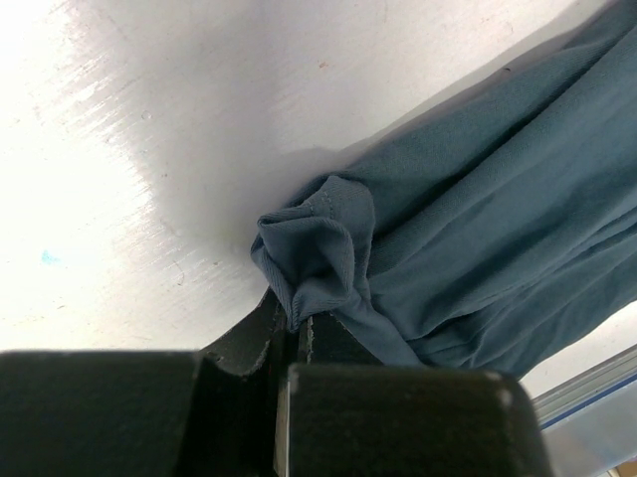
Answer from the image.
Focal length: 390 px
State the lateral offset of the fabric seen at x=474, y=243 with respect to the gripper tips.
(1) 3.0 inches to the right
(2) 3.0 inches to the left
1
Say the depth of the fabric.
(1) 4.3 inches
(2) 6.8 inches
2
